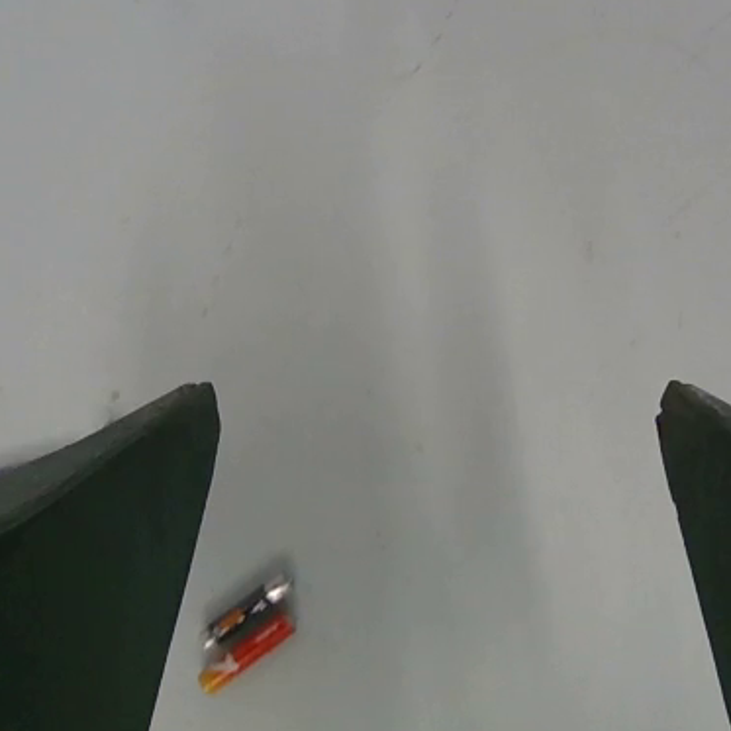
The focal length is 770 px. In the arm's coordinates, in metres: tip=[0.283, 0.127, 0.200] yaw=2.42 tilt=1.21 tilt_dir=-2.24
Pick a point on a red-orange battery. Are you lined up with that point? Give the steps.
Red-orange battery: pixel (269, 632)
Going straight down, the gripper lands at: (504, 488)
Offset right in the picture ≈ -0.096 m
Offset up in the picture ≈ -0.056 m
Picture right, in the arm's axes = (cos(yaw), sin(yaw)) = (cos(2.42), sin(2.42)) = (-0.751, 0.661)
Picture up, in the arm's axes = (-sin(yaw), cos(yaw)) = (-0.661, -0.751)
Move = offset right * picture right + offset up * picture up = -0.096 * (-0.751, 0.661) + (-0.056) * (-0.661, -0.751) = (0.109, -0.021) m
Target = tip + move = (0.283, 0.127) + (0.109, -0.021) = (0.392, 0.106) m
Length of the move = sqrt(0.109^2 + (-0.021)^2) = 0.111 m
Lined up (within 0.02 m)? 0.111 >= 0.02, so no
